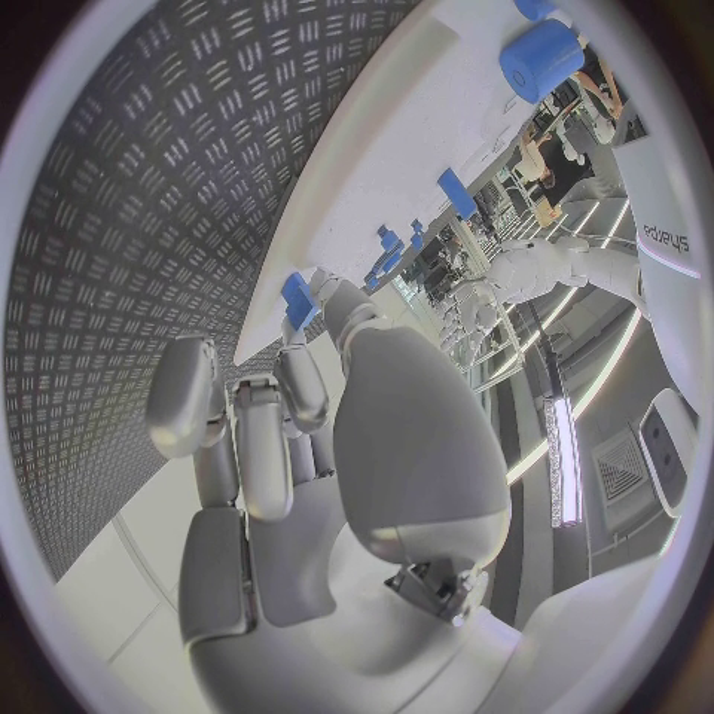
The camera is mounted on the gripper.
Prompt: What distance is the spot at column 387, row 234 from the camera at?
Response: It's about 0.135 meters away.

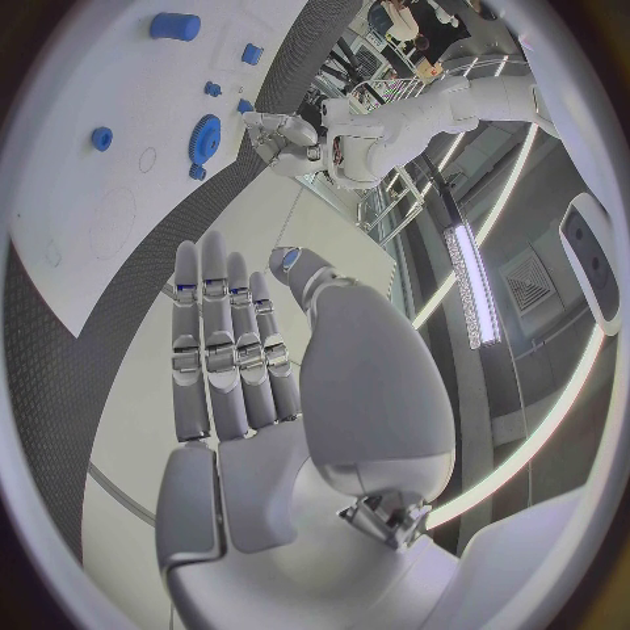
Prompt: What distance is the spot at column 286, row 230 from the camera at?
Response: It's about 1.345 meters away.

